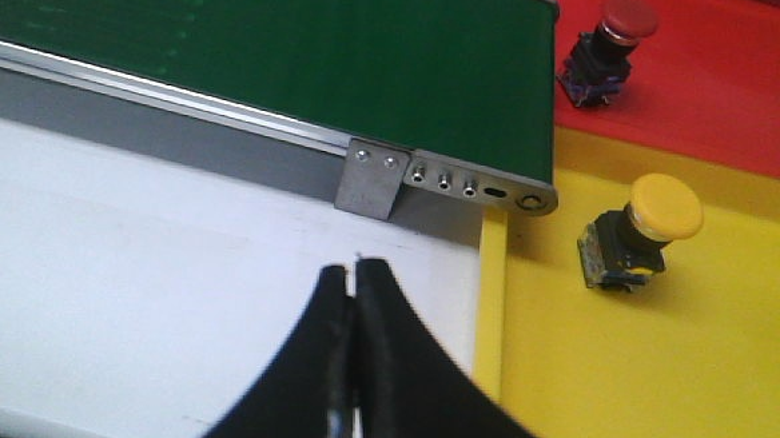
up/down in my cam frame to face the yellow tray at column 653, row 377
down
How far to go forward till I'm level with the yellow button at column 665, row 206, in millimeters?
201
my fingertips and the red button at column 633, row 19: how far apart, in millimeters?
368
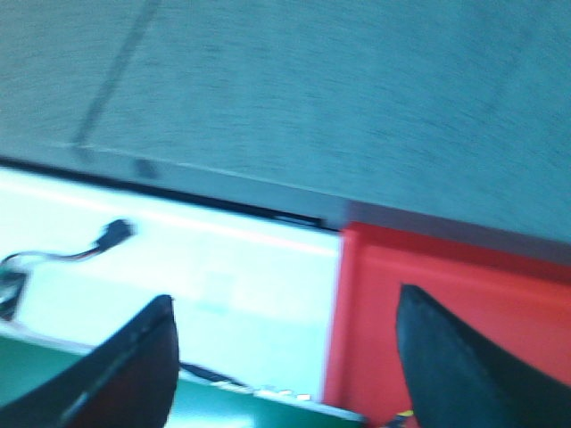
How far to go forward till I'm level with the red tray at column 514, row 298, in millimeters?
261
